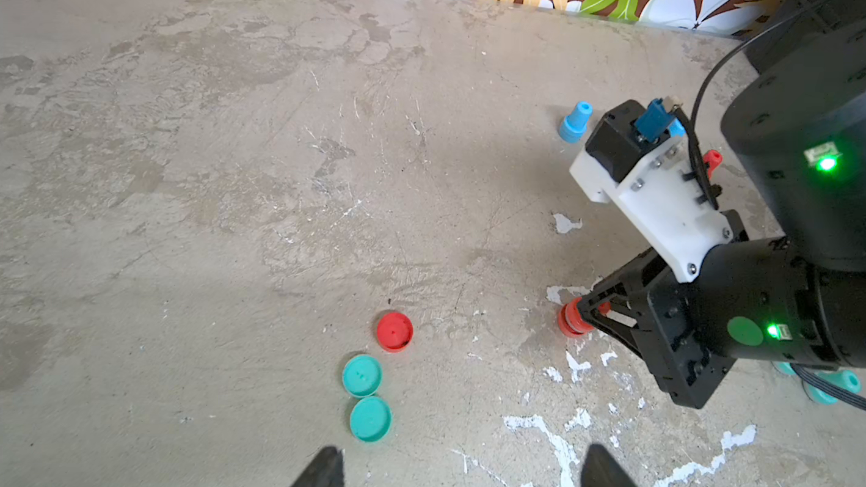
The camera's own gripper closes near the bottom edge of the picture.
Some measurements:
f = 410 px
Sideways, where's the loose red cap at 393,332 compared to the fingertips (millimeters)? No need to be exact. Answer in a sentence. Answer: It's 53 millimeters left.
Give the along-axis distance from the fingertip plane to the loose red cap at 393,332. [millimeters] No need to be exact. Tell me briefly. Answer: The loose red cap at 393,332: 174 millimeters.
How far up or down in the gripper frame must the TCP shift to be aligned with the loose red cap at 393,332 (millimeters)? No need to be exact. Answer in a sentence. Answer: It's 104 millimeters down.
